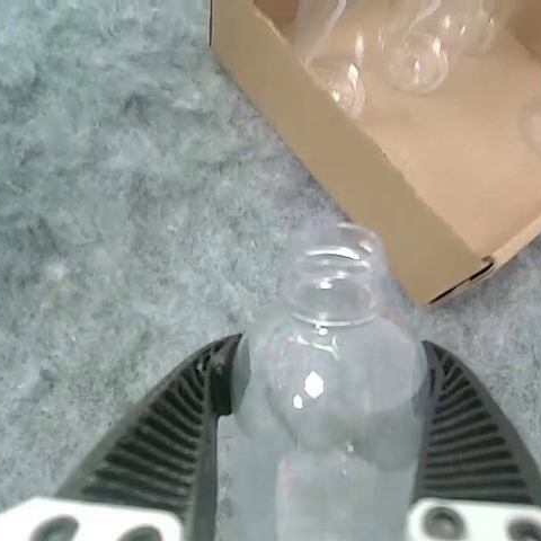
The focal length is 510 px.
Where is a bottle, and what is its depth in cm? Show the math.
Position in the image: (330, 369)
Endpoints: (232, 380), (427, 385)
Size in pixels = √((427 − 232)² + (385 − 380)²) = 195 px
Physical size ≈ 4.7 cm
Depth = focal length × physical size ÷ size in pixels = 510 × 4.7 ÷ 195 = 12.3 cm
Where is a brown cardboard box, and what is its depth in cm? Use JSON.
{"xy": [436, 169], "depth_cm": 24.2}
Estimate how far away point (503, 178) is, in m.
0.25
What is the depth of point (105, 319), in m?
0.19
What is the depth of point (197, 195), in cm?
21.0
